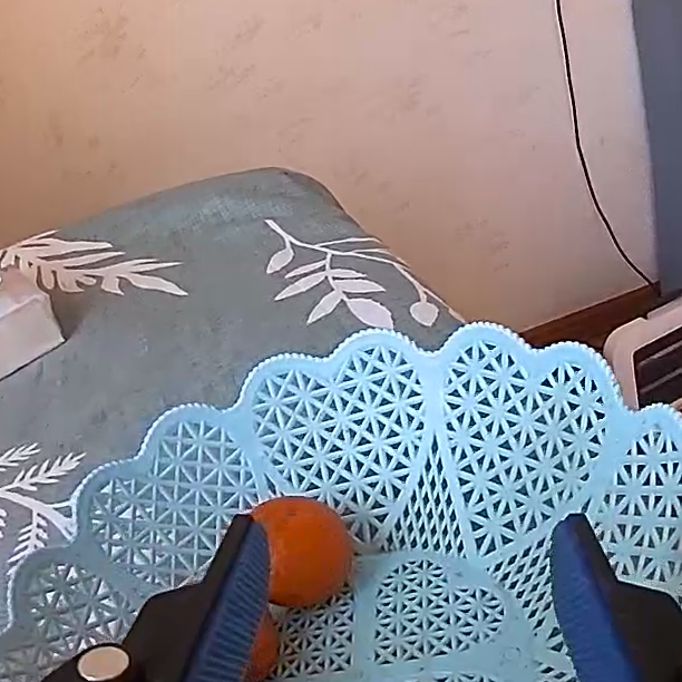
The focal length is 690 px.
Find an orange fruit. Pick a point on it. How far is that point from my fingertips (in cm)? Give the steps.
Where the fingertips would meet: at (408, 550), depth ≈ 12.9 cm
Orange fruit: at (309, 543), depth ≈ 21.2 cm
Forward = object depth - fingertip depth = 21.2 - 12.9 = 8.3 cm
Right of the fingertips ≈ -3.1 cm
Down from the fingertips ≈ 2.1 cm
Distance = sqrt(forward^2 + right^2 + down^2) = sqrt(8.3^2 + (-3.1)^2 + 2.1^2) = 9.1 cm
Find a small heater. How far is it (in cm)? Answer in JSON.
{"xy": [668, 357], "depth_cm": 128.3}
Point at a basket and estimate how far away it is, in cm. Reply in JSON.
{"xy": [451, 457], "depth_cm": 23.8}
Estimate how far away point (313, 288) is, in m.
0.433
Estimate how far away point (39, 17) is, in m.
0.990
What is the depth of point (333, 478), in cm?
25.3
